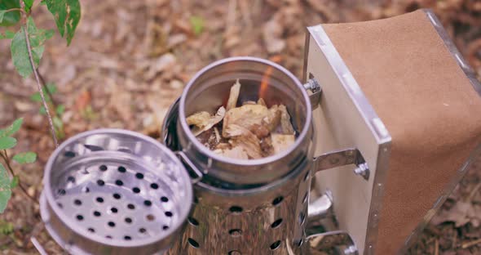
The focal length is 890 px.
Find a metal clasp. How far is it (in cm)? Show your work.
Pixel: (342, 161)
Edge pixels: (314, 158), (367, 163)
Size in pixels = √((367 − 314)² + (163 − 158)²) = 53 px
True size ≈ 4.2 cm
Distance from the camera = focal length × true size ÷ size in pixels = 890 × 4.2 ÷ 53 = 70.5 cm
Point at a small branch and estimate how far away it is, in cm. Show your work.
Pixel: (40, 89)
Edge pixels: (22, 25), (56, 146)
Size in pixels = √((56 − 22)² + (146 − 25)²) = 126 px
True size ≈ 10.2 cm
Distance from the camera = focal length × true size ÷ size in pixels = 890 × 10.2 ÷ 126 = 72.0 cm
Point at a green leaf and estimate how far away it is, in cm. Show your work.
Pixel: (23, 50)
Edge pixels: (19, 73), (33, 19)
Size in pixels = √((33 − 19)² + (73 − 19)²) = 56 px
True size ≈ 4.6 cm
Distance from the camera = focal length × true size ÷ size in pixels = 890 × 4.6 ÷ 56 = 73.1 cm
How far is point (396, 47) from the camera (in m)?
0.722
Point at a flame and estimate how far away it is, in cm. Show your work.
Pixel: (267, 77)
Edge pixels: (259, 97), (276, 55)
Size in pixels = √((276 − 259)² + (97 − 55)²) = 45 px
True size ≈ 3.6 cm
Distance from the camera = focal length × true size ÷ size in pixels = 890 × 3.6 ÷ 45 = 71.2 cm
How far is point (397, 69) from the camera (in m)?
0.704
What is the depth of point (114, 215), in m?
0.638
